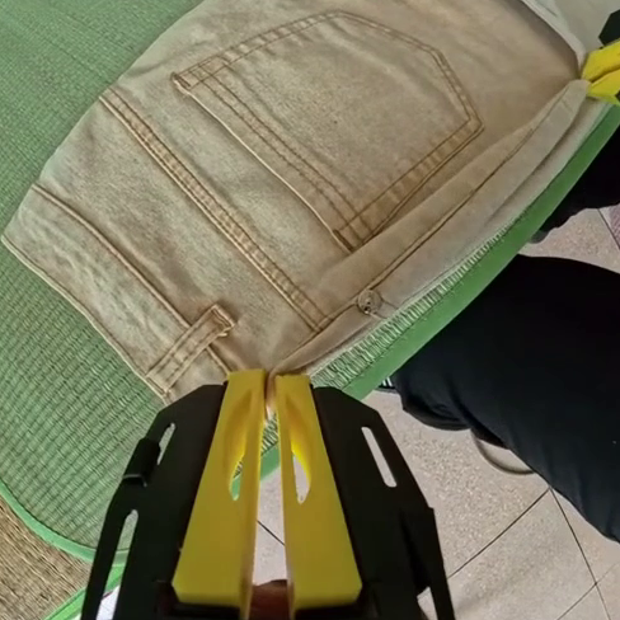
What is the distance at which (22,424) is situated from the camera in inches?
9.16

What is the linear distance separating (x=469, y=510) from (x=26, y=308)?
1200 millimetres

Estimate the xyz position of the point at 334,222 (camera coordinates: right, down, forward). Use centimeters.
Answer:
(1.6, -5.5, 22.7)

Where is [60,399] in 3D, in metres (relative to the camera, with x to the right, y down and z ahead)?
(-0.200, 0.064, 0.237)

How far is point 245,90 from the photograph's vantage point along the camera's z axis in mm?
228

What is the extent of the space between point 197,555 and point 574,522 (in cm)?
156.0

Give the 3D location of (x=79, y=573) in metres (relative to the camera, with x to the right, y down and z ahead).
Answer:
(-0.212, 0.233, 0.223)

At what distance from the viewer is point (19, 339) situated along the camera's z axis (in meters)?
0.24

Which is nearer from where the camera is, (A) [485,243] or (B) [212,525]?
(B) [212,525]

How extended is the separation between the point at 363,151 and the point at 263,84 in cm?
8.3

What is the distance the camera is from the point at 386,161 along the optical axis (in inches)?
9.25

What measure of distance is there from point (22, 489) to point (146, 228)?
255 millimetres

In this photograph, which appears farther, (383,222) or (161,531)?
(383,222)

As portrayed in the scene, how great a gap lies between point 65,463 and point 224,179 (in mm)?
251

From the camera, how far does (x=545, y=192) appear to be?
0.24 metres

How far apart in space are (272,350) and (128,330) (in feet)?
0.32

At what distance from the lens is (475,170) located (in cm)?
22.3

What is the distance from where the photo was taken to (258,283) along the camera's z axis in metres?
0.22

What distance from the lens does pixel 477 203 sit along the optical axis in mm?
215

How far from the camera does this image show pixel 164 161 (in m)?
0.22

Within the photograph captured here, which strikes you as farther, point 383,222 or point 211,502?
point 383,222
